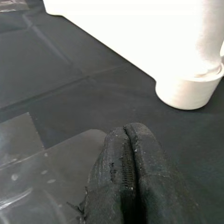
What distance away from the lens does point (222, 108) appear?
0.593 feet

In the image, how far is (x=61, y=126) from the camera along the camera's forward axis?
0.169m

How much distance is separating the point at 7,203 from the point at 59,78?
0.140 m

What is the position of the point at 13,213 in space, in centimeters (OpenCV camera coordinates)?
(-6.1, 6.3, 11.7)

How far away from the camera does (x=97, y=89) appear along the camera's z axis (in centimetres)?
20.5

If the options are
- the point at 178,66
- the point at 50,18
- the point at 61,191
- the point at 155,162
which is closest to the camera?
the point at 155,162

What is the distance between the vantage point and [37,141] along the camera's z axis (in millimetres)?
157

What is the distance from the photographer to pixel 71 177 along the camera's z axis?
13.2cm

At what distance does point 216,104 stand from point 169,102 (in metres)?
0.048

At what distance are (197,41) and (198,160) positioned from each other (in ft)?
0.290

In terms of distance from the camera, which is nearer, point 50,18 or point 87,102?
point 87,102

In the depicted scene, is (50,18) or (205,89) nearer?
(205,89)

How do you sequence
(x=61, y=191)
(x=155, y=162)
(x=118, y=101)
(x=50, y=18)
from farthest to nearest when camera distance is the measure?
(x=50, y=18)
(x=118, y=101)
(x=61, y=191)
(x=155, y=162)

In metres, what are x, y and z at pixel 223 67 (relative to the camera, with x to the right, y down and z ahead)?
(0.094, -0.038, 0.159)

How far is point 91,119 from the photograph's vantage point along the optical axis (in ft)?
0.572

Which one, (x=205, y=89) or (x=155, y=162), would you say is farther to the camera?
(x=205, y=89)

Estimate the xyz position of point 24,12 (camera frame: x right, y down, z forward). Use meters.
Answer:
(-0.180, -0.204, 0.389)

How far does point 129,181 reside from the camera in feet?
0.202

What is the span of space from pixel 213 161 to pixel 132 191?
4.27 inches

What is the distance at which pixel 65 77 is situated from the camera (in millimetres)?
222

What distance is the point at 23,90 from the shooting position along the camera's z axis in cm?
20.7

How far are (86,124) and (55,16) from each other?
0.293 meters

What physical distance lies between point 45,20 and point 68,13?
0.191 ft
